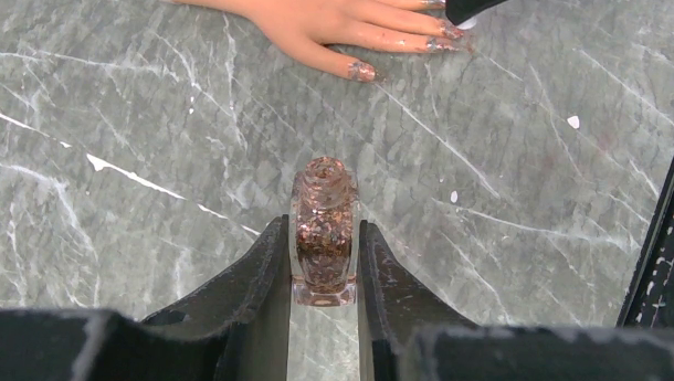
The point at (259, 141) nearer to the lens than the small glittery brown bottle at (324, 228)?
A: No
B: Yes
A
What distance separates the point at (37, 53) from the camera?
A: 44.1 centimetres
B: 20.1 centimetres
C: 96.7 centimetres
A
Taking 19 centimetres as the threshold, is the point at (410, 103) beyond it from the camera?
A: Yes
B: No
A
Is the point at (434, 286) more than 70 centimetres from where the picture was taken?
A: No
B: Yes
A
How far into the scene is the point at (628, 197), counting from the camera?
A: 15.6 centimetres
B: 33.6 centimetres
B
